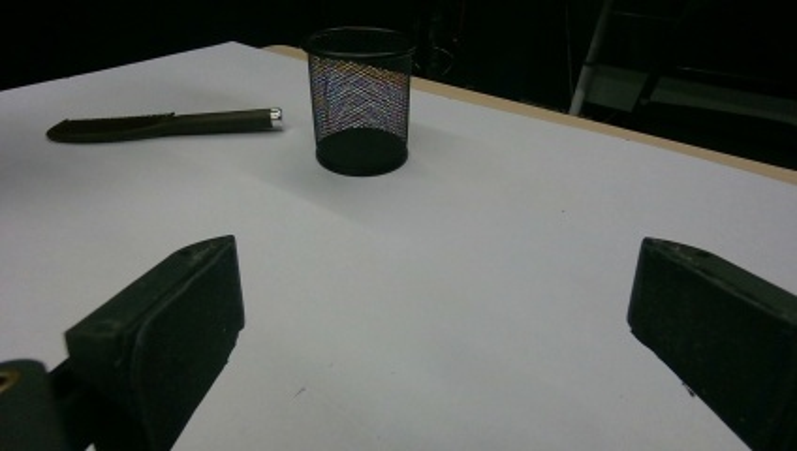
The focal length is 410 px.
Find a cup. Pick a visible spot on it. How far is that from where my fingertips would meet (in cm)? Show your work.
Where the fingertips would meet: pixel (430, 248), depth ≈ 11.2 cm
Cup: pixel (358, 55), depth ≈ 27.8 cm
Forward = object depth − fingertip depth = 27.8 − 11.2 = 16.6 cm
Right of the fingertips ≈ -3.6 cm
Down from the fingertips ≈ -12.2 cm
Distance = √(forward² + right² + down²) = √(16.6² + (-3.6)² + (-12.2)²) = 20.9 cm
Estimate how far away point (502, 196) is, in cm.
32.4
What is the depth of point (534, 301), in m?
0.237
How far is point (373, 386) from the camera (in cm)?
19.2
